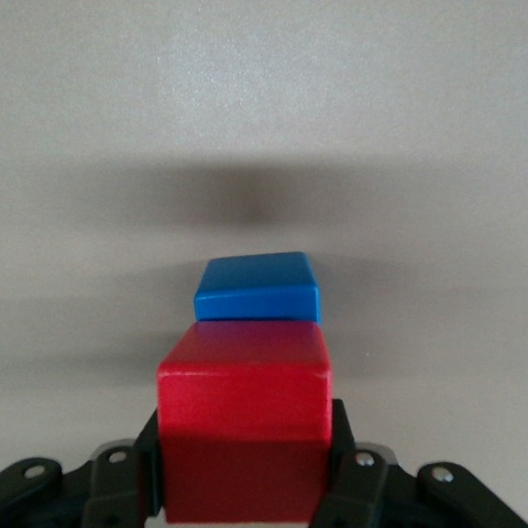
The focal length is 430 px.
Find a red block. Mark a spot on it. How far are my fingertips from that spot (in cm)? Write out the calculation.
Where the fingertips would meet: at (255, 420), depth ≈ 16.4 cm
Red block: at (244, 385), depth ≈ 12.2 cm
Forward = object depth - fingertip depth = 12.2 - 16.4 = -4.2 cm
Right of the fingertips ≈ 0.0 cm
Down from the fingertips ≈ -2.5 cm
Distance = √(forward² + right² + down²) = √((-4.2)² + 0.0² + (-2.5)²) = 4.9 cm
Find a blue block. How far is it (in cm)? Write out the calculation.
Pixel: (272, 286)
Opposite edges: (201, 285), (318, 287)
Span in pixels = √((318 - 201)² + (287 - 285)²) = 117 px
Physical span ≈ 4.9 cm
Depth = focal length × physical span / span in pixels = 430 × 4.9 / 117 = 18.0 cm
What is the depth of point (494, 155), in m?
0.20
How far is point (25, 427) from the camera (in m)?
0.23
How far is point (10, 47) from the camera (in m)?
0.18
